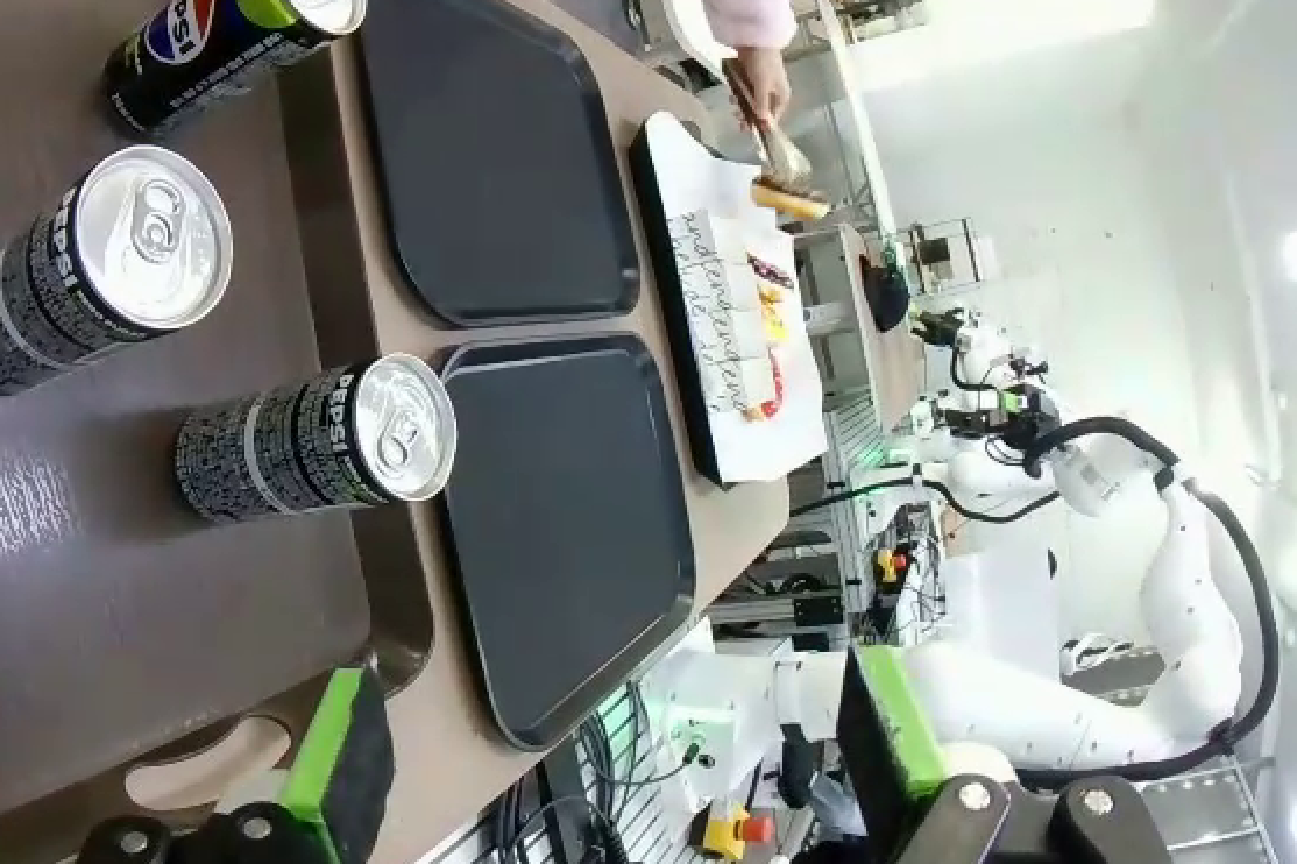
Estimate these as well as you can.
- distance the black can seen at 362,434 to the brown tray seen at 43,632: 5.8 inches
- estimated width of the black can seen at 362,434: 1.7 inches
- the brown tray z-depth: 10.5 inches
